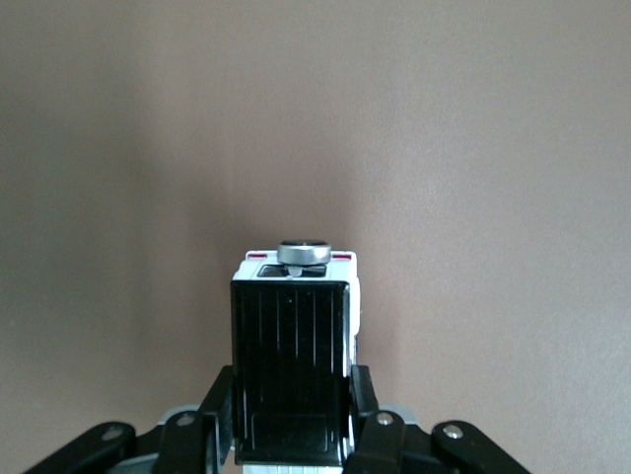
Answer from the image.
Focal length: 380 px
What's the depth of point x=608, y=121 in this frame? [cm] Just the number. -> 16.2
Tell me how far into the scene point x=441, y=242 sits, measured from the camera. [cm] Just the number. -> 17.1
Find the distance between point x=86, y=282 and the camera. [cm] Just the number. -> 18.3
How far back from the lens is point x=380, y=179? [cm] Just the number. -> 17.0
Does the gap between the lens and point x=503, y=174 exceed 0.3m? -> No.
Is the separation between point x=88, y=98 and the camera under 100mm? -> No.
